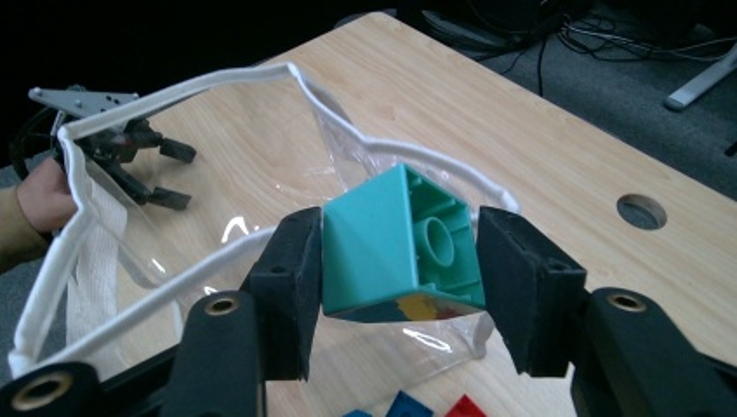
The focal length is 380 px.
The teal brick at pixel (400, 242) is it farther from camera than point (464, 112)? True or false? False.
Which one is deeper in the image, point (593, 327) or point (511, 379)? Point (511, 379).
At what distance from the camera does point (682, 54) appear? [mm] Approx. 1558 millimeters.
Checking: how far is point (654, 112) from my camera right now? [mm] Approx. 1383 millimeters.
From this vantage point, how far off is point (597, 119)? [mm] Approx. 1381 millimeters.
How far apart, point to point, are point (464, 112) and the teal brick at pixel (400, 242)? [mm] Approx. 470 millimeters.
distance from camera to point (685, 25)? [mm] Approx. 1512 millimeters.
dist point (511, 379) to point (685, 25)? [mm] Approx. 1882 millimeters.
